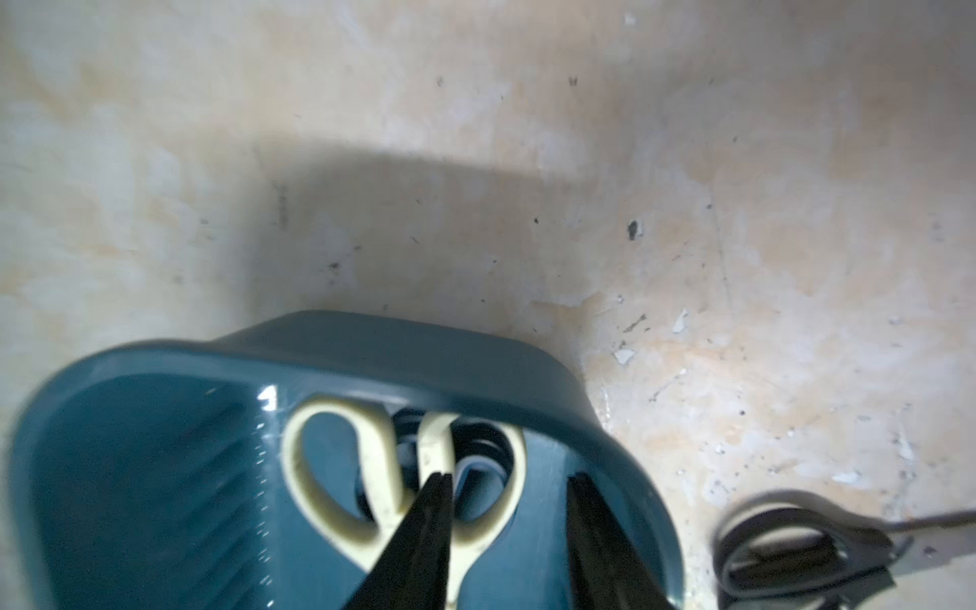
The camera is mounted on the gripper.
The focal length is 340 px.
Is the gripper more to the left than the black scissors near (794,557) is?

Yes.

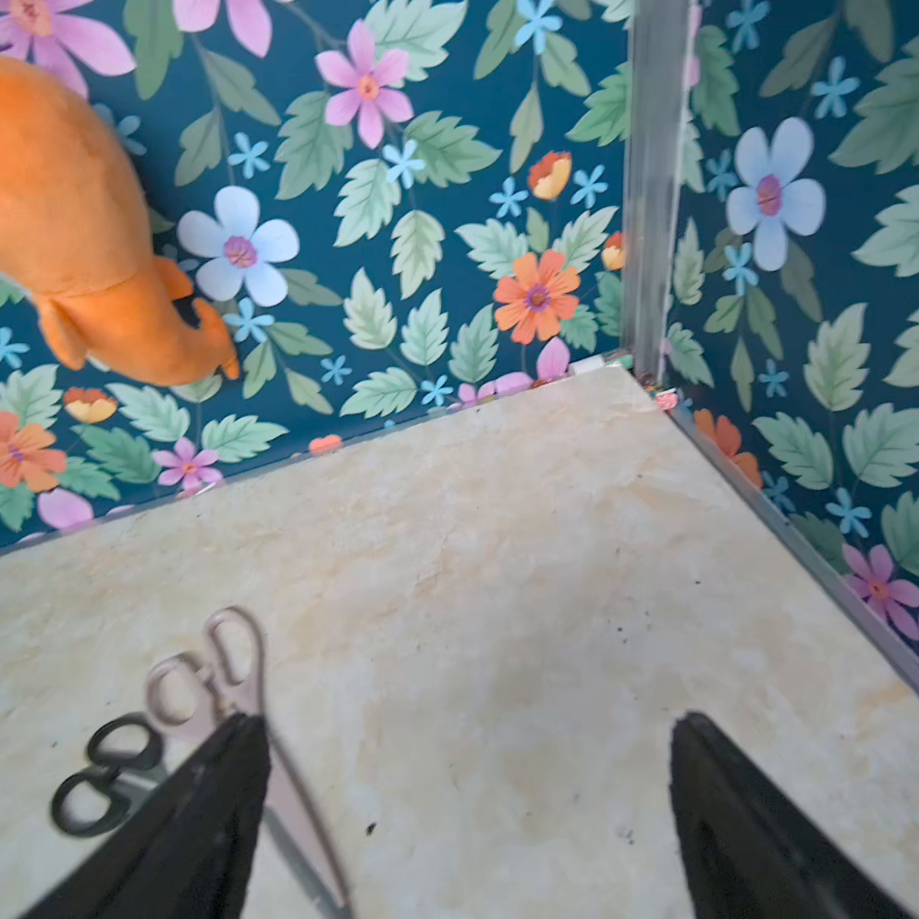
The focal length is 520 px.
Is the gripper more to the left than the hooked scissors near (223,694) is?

No.

